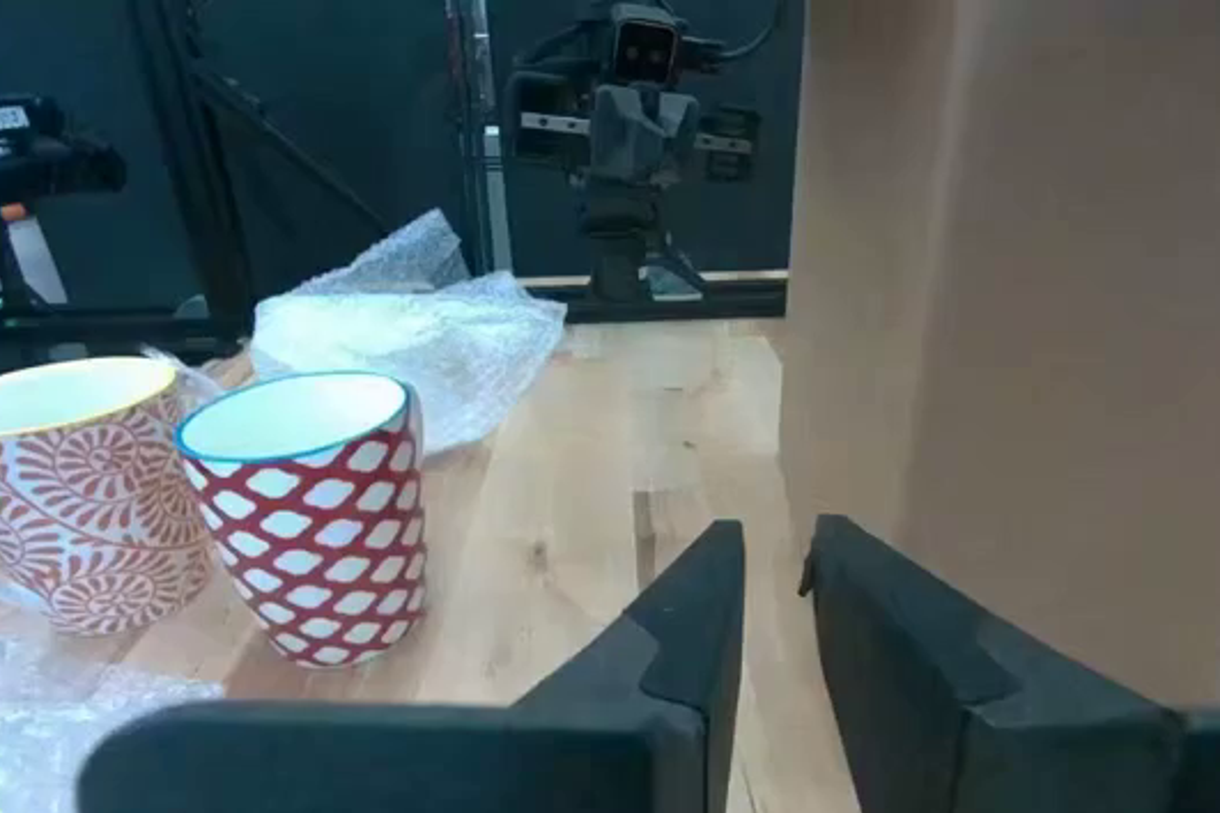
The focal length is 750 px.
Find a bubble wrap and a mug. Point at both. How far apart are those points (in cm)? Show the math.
Bubble wrap: pixel (417, 322), depth ≈ 45.5 cm
Mug: pixel (81, 497), depth ≈ 29.7 cm
Offset in the image plane ≈ 11.8 cm
Depth offset = 45.5 - 29.7 = 15.8 cm
Total distance = √(offset in the image plane² + depth offset²) = √(11.8² + 15.8²) = 19.7 cm
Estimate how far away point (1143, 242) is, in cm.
17.3
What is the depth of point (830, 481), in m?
0.303
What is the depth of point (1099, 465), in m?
0.201
